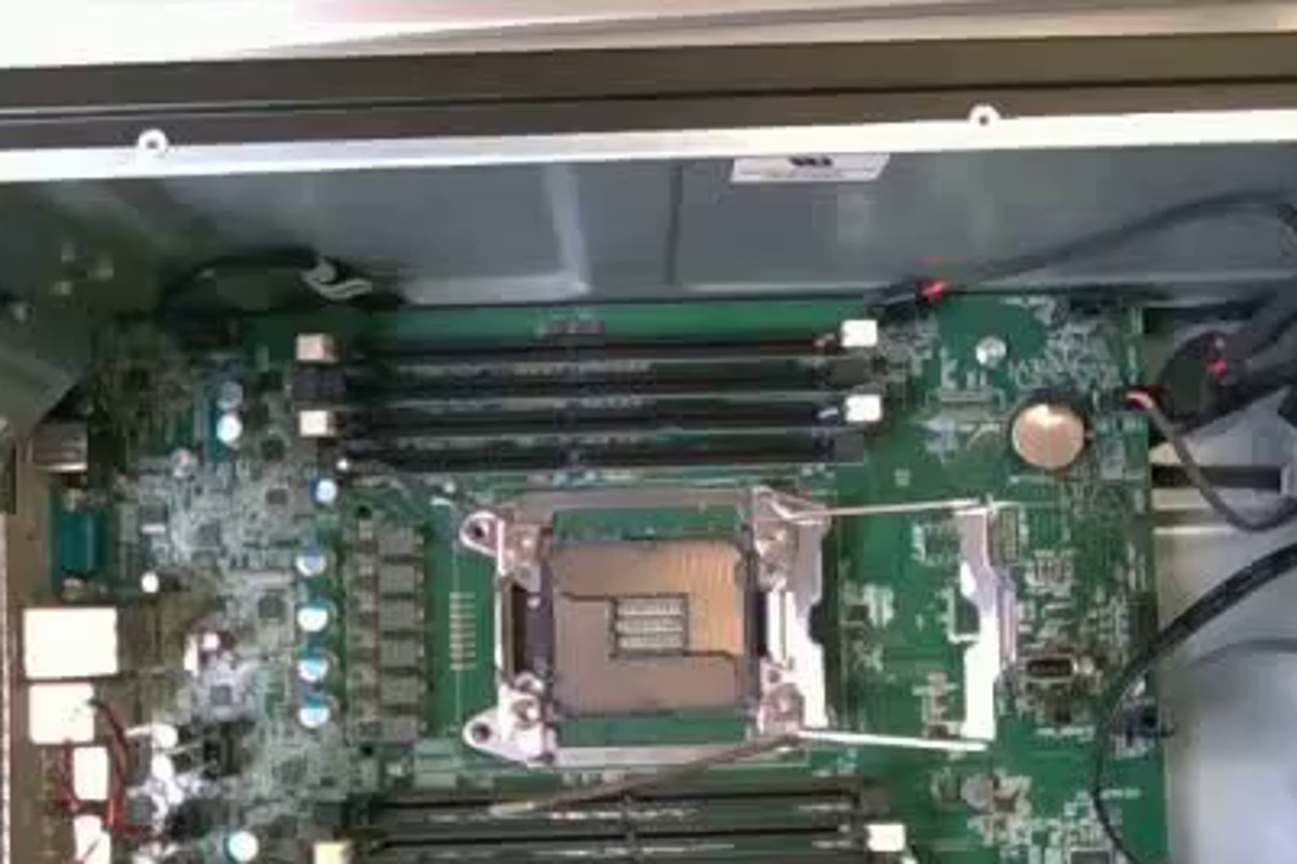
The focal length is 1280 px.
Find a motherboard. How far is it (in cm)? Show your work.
Position in the image: (603, 658)
Edge pixels: (127, 790), (1104, 682)
Apparent size = √((1104 − 127)² + (790 − 682)²) = 983 px
Actual size ≈ 27.6 cm
Distance from the camera = focal length × actual size / apparent size = 1280 × 27.6 / 983 = 35.9 cm
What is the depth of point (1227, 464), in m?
0.378
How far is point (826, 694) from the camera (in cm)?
34.4
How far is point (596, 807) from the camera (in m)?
0.354
